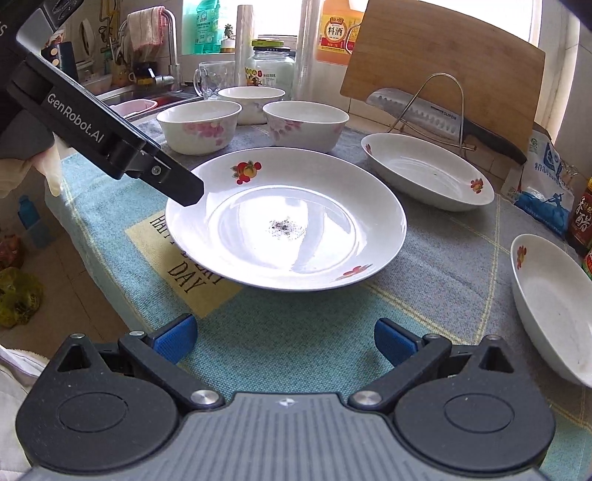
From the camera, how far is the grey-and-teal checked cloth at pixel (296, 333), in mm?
155
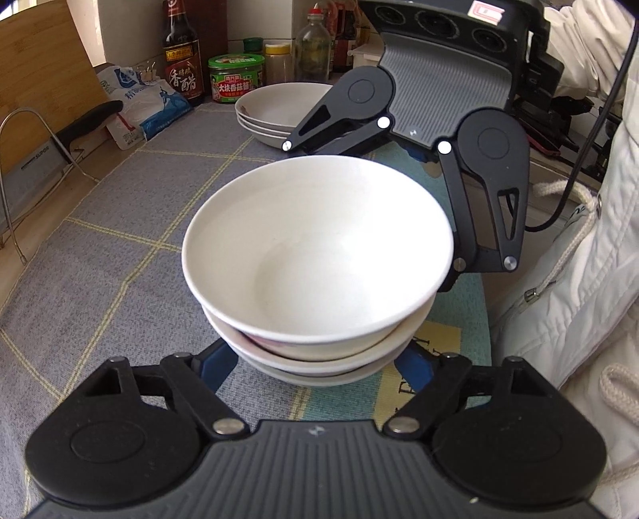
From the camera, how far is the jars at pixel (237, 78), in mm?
424
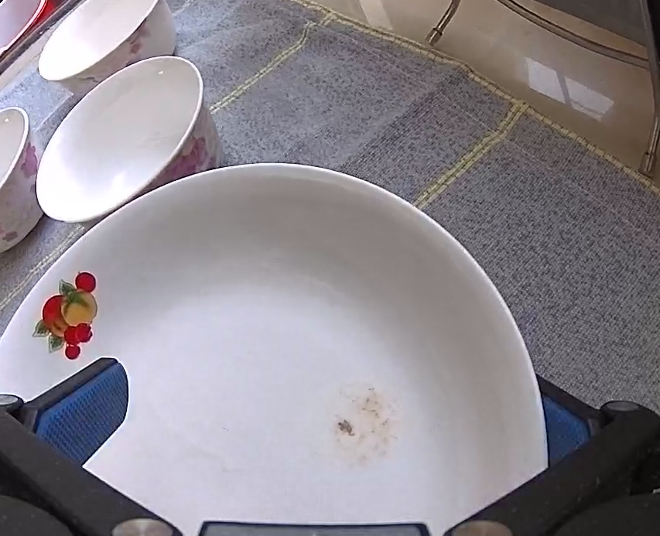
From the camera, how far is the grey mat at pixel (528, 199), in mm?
243
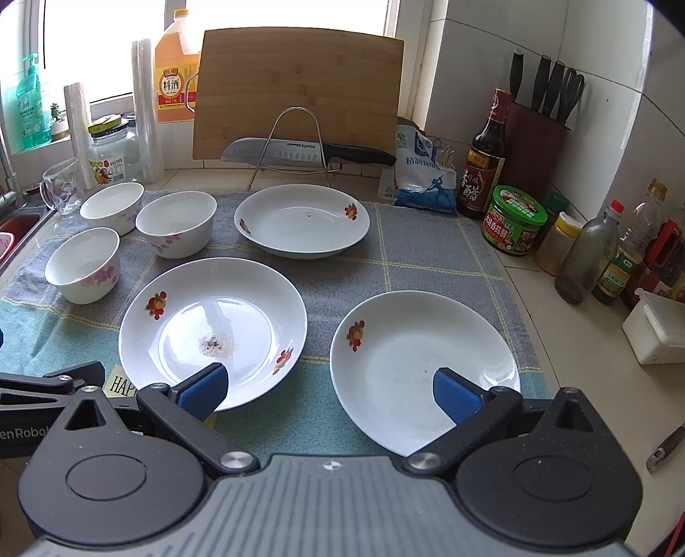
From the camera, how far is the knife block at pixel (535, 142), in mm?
424
